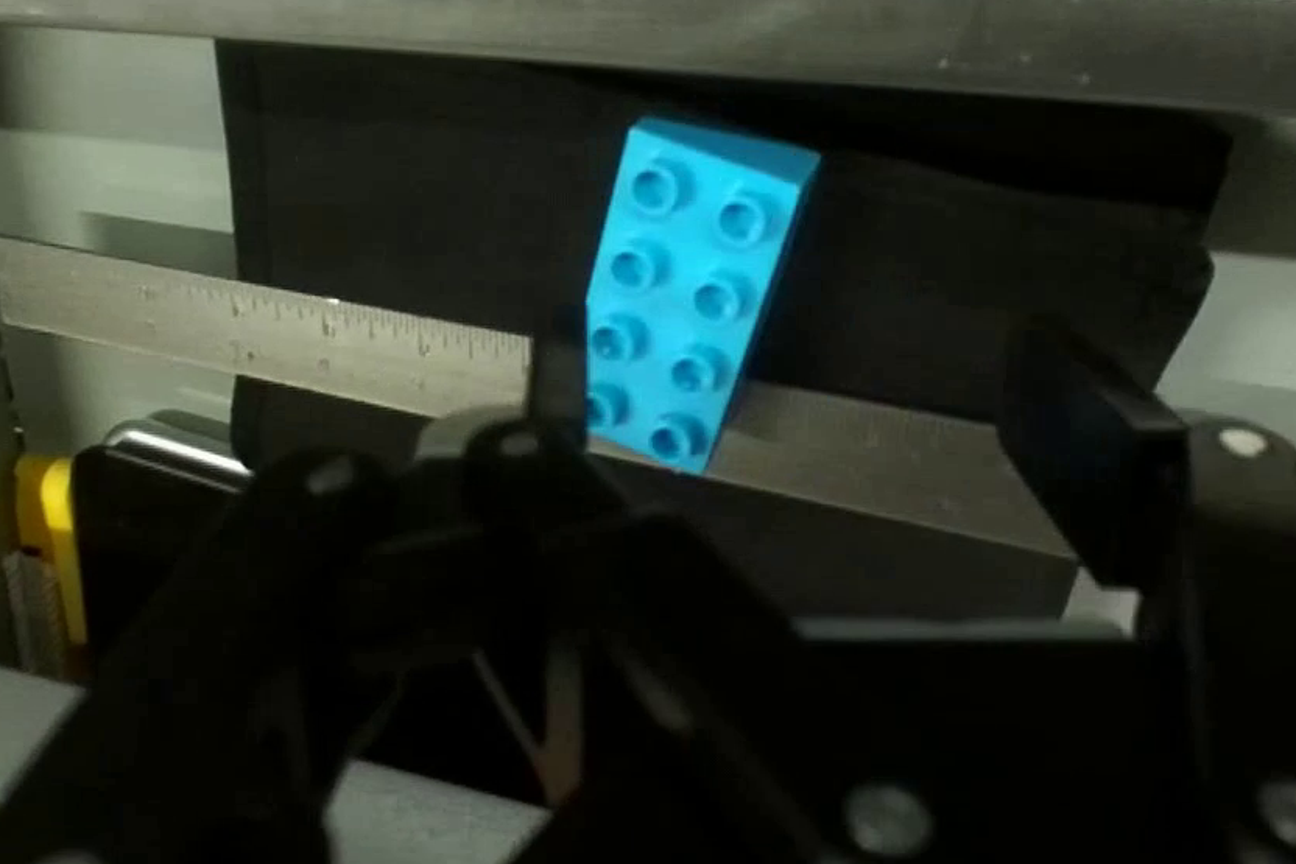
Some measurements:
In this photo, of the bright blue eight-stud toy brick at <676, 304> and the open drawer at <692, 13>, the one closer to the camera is the open drawer.
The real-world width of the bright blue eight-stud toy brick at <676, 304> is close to 3.5cm.
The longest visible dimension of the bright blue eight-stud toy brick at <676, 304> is 6.8cm.
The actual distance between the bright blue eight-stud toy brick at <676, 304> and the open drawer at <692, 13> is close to 6.4cm.
